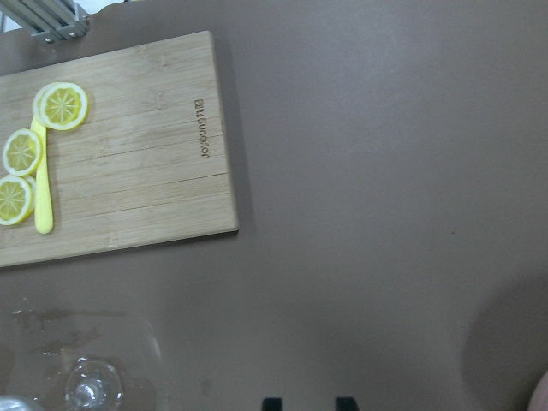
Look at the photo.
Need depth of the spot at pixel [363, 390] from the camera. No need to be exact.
I'd say 41 cm.

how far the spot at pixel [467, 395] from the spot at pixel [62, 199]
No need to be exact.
They're about 49 cm apart.

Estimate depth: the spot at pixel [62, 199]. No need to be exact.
Maybe 47 cm.

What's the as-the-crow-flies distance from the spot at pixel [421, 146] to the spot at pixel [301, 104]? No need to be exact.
Around 14 cm.

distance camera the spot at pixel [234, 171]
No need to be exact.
Somewhere near 46 cm.

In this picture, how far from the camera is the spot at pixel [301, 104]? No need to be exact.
Roughly 46 cm.

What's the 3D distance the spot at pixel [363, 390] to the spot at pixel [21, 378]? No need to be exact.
About 39 cm apart.

